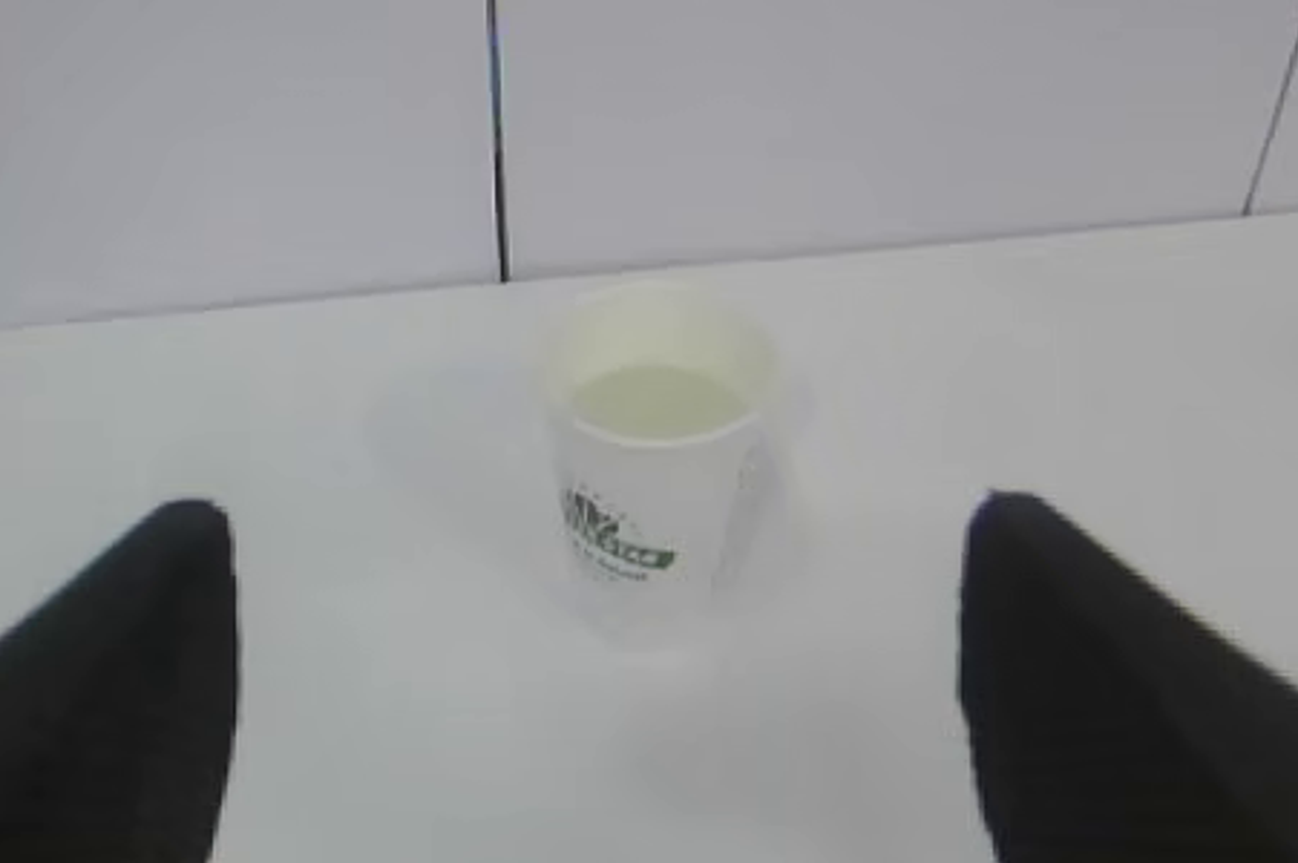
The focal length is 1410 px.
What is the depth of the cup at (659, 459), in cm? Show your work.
True size ≈ 11.8 cm
Endpoints: (659, 283), (659, 637)
Apparent size = 637 - 283 = 354 px
Depth = focal length * true size / apparent size = 1410 * 11.8 / 354 = 47.0 cm
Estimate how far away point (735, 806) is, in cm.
39.1
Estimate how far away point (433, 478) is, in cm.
50.0
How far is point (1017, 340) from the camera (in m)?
0.579
